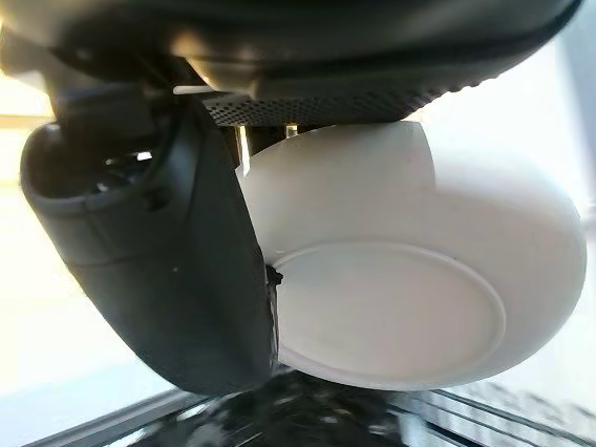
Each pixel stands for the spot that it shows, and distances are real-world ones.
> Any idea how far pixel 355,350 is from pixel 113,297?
~3.9 inches.
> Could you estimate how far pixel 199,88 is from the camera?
~2.0 inches.
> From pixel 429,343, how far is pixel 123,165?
~4.7 inches.
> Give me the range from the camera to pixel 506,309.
~4.4 inches.
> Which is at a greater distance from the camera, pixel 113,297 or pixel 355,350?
Pixel 355,350.
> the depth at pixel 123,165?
~1.8 inches.
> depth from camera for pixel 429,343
~4.8 inches.
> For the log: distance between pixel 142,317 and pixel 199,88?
~1.8 inches.
